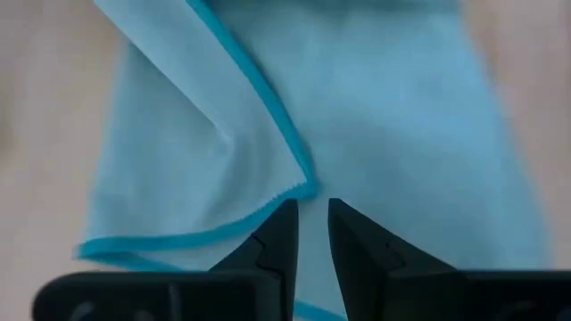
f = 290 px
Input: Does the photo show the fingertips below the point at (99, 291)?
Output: Nope.
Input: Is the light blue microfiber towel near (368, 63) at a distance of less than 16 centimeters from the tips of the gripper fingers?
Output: Yep.
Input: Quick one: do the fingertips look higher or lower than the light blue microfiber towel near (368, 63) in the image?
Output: Lower.
